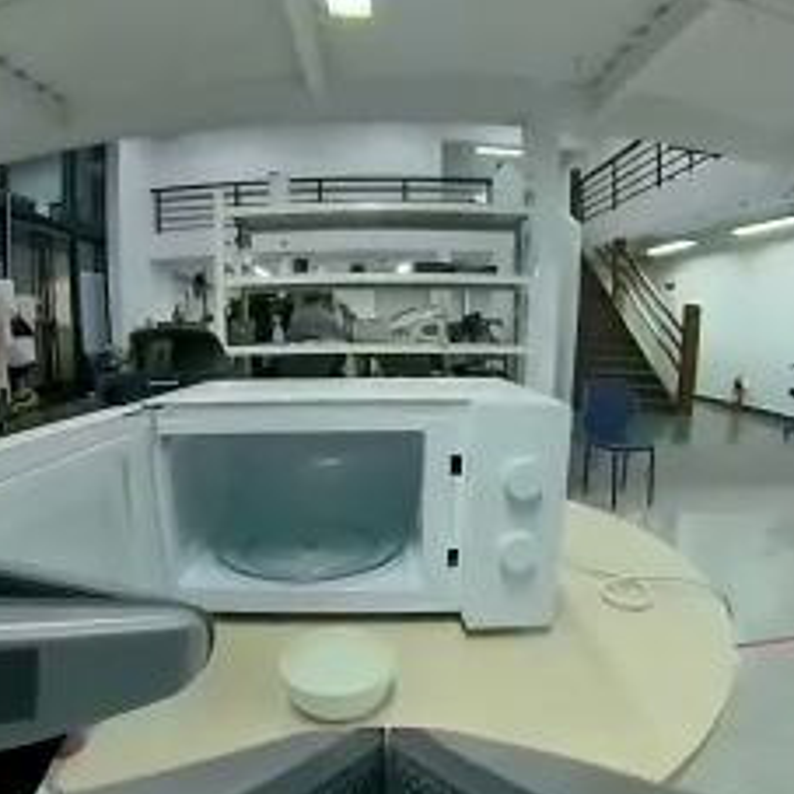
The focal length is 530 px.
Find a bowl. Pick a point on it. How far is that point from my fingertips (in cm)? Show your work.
Where the fingertips would meet: pixel (363, 720), depth ≈ 10.7 cm
Bowl: pixel (341, 673), depth ≈ 43.9 cm
Ahead = object depth - fingertip depth = 43.9 - 10.7 = 33.2 cm
Right of the fingertips ≈ -4.0 cm
Down from the fingertips ≈ 12.0 cm
Distance = sqrt(ahead^2 + right^2 + down^2) = sqrt(33.2^2 + (-4.0)^2 + 12.0^2) = 35.5 cm
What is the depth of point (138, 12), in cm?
208.7
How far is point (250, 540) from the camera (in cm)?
70.1
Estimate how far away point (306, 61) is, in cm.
258.3
